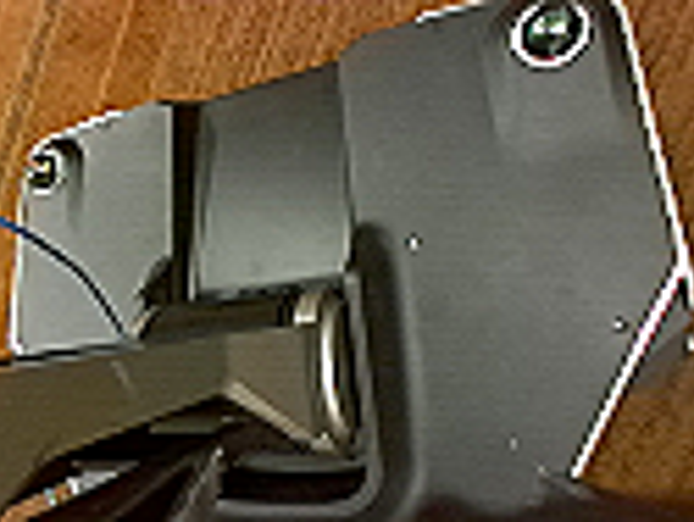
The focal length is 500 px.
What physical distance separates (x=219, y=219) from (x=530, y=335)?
0.32 metres

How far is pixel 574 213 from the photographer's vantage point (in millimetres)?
401

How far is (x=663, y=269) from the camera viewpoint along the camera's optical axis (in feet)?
1.25

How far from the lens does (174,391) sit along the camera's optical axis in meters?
0.22

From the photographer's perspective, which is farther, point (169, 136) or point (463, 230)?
point (169, 136)

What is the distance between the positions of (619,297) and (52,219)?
566 millimetres

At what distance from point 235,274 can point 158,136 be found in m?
0.18

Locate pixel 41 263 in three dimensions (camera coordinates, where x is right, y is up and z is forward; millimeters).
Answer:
(-352, -3, 547)

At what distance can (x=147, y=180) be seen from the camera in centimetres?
52.1

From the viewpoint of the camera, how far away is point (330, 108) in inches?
20.01

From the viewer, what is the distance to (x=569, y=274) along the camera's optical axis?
0.39 m

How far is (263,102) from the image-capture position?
54.2 centimetres

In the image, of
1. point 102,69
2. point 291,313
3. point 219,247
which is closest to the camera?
point 291,313

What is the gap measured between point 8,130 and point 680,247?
1103 mm

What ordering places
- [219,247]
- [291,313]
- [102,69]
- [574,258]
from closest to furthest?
[291,313] < [574,258] < [219,247] < [102,69]

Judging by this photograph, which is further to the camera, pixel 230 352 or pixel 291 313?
pixel 291 313

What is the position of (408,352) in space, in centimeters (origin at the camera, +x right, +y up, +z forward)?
(4.7, -7.3, 40.4)

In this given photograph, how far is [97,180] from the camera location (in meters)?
0.54

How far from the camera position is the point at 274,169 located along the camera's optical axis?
51.5cm

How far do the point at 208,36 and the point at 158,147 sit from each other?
0.38 m

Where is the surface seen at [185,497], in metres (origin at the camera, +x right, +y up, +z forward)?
(-0.036, -0.053, 0.109)

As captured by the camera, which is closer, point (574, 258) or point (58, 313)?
point (574, 258)

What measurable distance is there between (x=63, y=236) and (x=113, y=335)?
140 mm
